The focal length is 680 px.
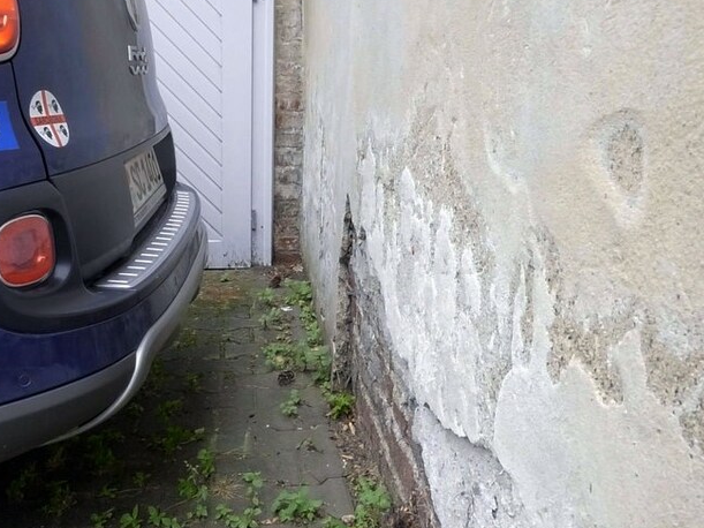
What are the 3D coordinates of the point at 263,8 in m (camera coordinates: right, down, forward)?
(-0.55, -1.58, 4.17)

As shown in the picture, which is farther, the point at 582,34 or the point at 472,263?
the point at 472,263

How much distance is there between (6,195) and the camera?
54.9 inches

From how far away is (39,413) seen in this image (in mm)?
1490

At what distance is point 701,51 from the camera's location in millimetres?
679

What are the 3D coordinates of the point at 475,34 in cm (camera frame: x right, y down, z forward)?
(23, -43, 127)

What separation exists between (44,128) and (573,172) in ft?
3.84

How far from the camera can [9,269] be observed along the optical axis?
1.41 metres

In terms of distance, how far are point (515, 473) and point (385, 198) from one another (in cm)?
105

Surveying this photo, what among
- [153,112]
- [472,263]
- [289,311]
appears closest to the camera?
[472,263]

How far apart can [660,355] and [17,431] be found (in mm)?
1314

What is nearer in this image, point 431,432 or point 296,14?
point 431,432

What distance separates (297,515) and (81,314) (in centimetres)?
101

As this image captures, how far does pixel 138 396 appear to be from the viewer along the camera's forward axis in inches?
112

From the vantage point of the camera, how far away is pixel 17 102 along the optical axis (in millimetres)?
1445

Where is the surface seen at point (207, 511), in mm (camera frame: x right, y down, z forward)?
(-461, 790, 2165)

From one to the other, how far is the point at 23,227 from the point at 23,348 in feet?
0.86

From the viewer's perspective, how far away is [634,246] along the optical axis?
0.80 metres

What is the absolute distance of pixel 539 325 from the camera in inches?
41.1

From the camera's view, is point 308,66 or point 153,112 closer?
point 153,112

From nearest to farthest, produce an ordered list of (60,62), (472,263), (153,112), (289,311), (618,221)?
(618,221)
(472,263)
(60,62)
(153,112)
(289,311)

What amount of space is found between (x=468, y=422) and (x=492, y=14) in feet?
2.53

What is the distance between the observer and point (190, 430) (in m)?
2.62
